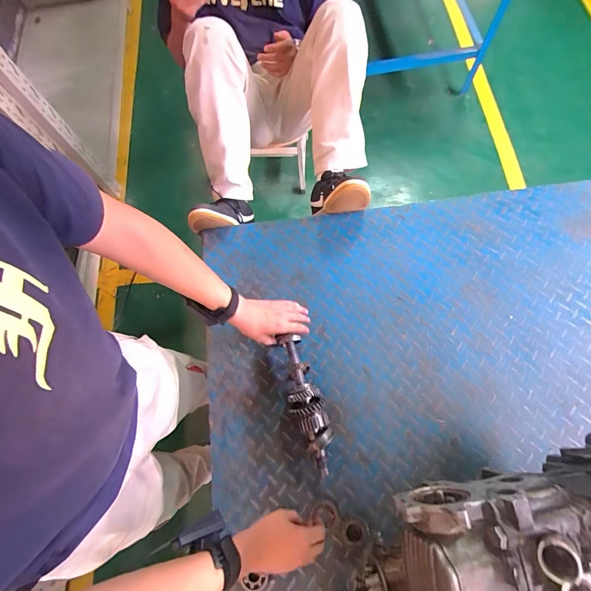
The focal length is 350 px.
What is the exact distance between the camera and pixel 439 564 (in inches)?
14.29

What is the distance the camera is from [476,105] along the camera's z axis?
1894 millimetres

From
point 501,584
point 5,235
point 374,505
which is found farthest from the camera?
point 374,505

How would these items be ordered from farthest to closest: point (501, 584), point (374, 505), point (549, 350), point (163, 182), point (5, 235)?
point (163, 182) > point (549, 350) > point (374, 505) > point (501, 584) > point (5, 235)

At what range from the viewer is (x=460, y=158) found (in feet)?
5.650

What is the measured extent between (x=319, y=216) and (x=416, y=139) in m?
1.235

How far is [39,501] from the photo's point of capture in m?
0.295

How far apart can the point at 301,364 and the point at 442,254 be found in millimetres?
445

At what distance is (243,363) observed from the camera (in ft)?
2.609

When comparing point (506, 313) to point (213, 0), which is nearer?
point (506, 313)

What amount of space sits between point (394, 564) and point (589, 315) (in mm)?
676

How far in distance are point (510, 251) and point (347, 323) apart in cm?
43.9

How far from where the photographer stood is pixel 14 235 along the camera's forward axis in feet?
0.920

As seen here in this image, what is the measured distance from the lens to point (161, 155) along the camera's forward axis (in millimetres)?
2147

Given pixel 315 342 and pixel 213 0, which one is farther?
pixel 213 0

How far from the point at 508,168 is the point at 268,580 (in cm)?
204.5

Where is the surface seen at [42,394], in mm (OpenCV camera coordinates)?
(-219, 85, 299)

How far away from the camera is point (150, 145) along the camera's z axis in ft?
7.107

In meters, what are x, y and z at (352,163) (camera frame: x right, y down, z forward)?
(0.153, -0.358, 0.935)

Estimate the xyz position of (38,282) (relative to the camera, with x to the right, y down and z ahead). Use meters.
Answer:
(-0.223, -0.011, 0.301)

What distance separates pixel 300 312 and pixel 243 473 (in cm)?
35.7

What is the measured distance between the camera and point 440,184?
1721 mm
